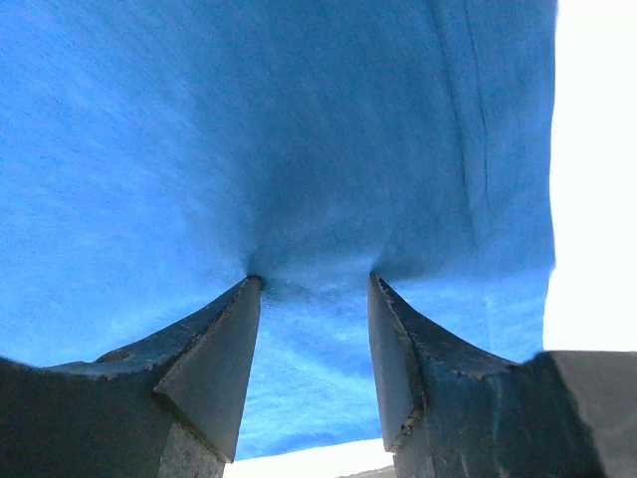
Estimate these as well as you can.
Question: What is the projected distance from the fingertips to the navy fabric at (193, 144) along the approach direction? Measure in centimeters.
Answer: Around 0.6 cm.

Question: Determine whether the navy fabric is positioned to the right of the gripper in the frame. (Y/N)
Answer: N.

